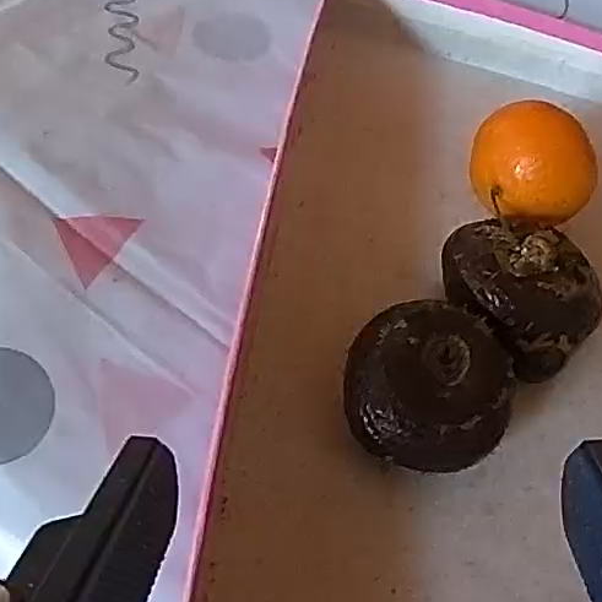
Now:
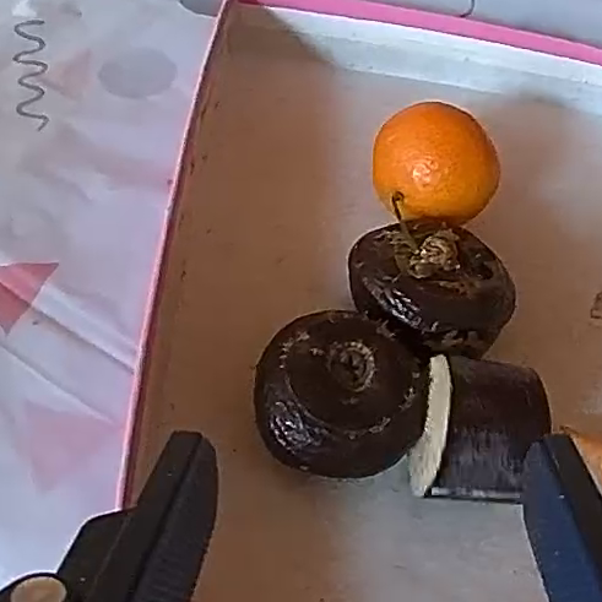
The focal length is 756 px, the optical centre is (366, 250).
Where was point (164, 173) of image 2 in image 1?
[258, 141]
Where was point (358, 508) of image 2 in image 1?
[436, 501]
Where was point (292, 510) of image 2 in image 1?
[367, 498]
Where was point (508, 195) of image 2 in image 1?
[598, 202]
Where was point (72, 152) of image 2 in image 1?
[163, 109]
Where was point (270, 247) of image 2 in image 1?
[361, 227]
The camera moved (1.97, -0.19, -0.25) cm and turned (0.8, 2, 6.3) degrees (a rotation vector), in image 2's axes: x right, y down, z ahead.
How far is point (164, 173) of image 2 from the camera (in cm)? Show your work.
Match in image 1: (258, 141)
Lens distortion: too large to triangulate
Estimated depth: about 24.6 cm
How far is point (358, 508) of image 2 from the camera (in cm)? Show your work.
Match in image 1: (436, 501)
Lens distortion: too large to triangulate
Estimated depth: about 18.3 cm
